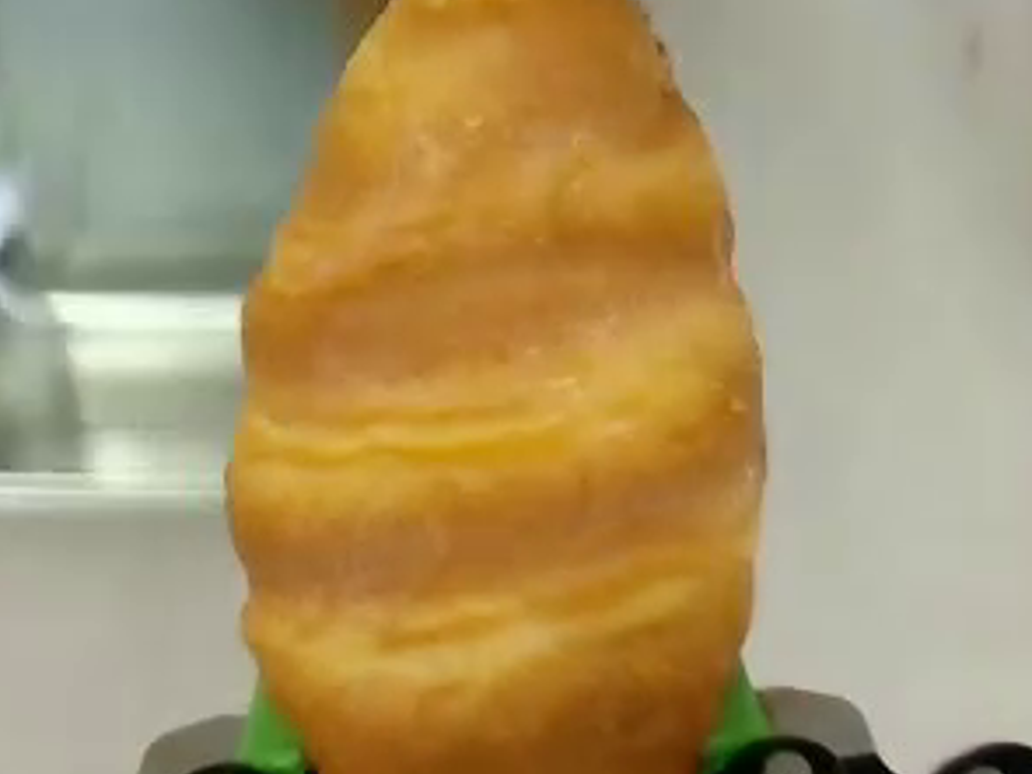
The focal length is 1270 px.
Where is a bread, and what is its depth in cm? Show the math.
Location: (498, 464)
Endpoints: (233, 462), (756, 513)
Size in the image = sqrt((756 - 233)^2 + (513 - 462)^2) = 525 px
Physical size: about 4.7 cm
Depth = focal length * physical size / size in the image = 1270 * 4.7 / 525 = 11.4 cm
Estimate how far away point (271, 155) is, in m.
0.27
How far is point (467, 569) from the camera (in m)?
0.10
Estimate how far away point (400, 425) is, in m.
0.11
